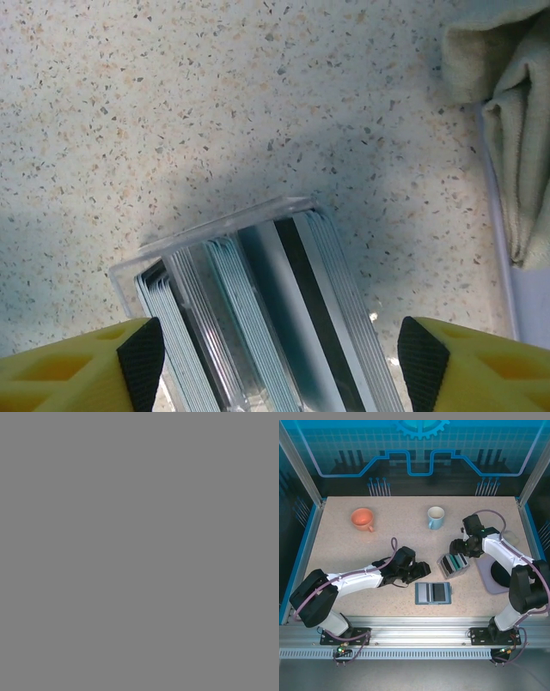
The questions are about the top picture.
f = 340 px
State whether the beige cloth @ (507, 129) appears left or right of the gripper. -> right
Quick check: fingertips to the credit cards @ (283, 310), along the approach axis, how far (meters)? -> around 0.018 m
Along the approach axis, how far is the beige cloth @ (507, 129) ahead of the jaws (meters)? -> around 0.053 m
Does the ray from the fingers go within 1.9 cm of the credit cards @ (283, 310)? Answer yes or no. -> yes
